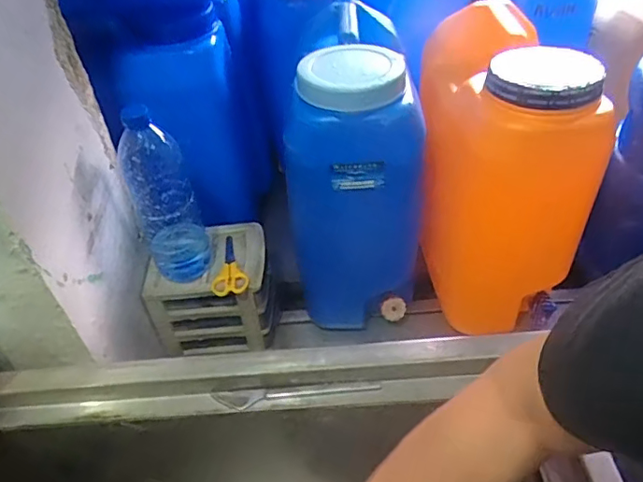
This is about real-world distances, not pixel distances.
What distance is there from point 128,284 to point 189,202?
0.455ft

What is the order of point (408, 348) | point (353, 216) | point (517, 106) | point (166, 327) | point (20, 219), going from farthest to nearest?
point (166, 327) → point (353, 216) → point (517, 106) → point (408, 348) → point (20, 219)

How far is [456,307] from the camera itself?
95.2 cm

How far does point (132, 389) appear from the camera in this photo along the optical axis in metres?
0.543

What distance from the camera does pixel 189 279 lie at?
0.774 metres

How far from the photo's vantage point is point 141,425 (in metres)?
0.542

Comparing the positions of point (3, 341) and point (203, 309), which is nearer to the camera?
point (3, 341)

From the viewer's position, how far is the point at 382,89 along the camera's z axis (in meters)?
0.594

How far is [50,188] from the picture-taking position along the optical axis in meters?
0.541

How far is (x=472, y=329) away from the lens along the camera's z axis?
0.965m

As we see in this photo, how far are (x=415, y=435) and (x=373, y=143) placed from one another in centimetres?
34.1

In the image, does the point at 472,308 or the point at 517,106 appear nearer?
the point at 517,106

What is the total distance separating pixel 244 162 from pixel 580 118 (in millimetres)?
556

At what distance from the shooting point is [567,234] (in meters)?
0.790

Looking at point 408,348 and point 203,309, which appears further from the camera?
point 203,309

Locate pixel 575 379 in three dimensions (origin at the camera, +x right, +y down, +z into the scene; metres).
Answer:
(0.144, 0.079, 0.303)

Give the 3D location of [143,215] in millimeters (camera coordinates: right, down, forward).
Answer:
(-231, -33, 692)

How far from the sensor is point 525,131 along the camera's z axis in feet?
1.987

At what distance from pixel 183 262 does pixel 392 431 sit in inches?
14.64

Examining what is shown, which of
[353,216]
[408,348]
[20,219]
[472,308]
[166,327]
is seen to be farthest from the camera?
[472,308]

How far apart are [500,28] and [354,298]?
1.448 ft

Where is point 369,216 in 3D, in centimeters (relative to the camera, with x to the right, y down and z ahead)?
(6.4, -3.3, 70.5)

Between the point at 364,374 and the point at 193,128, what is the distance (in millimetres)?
513
